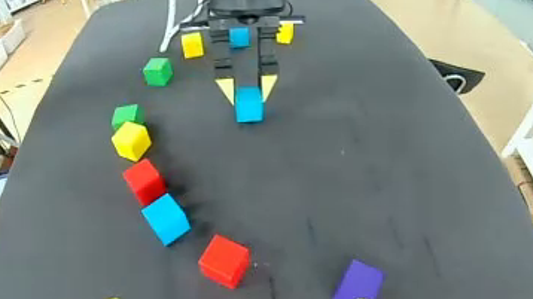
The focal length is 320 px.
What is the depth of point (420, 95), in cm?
39.9
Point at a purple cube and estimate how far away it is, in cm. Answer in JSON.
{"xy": [361, 283], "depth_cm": 22.9}
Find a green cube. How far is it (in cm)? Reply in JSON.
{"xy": [158, 72], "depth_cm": 40.5}
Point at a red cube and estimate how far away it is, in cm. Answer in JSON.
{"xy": [225, 261], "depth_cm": 24.6}
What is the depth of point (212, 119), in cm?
37.9
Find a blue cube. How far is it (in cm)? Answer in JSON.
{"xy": [166, 213], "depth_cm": 27.2}
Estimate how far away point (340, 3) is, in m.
0.58
